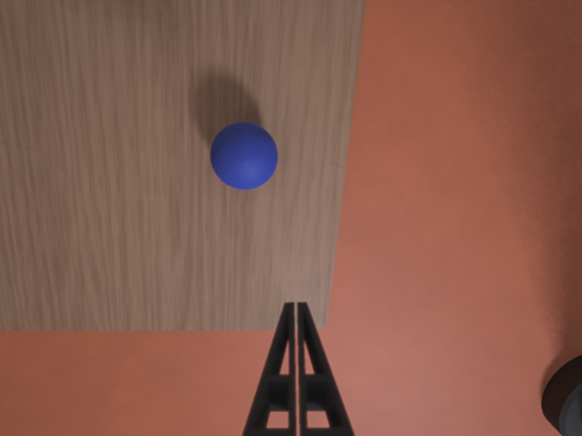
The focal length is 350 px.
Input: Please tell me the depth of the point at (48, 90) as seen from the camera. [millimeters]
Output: 204 millimetres
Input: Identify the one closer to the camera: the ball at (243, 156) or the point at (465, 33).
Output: The ball at (243, 156)
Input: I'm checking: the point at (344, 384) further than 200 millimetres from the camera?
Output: Yes
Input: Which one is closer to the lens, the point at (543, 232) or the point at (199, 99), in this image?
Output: The point at (199, 99)
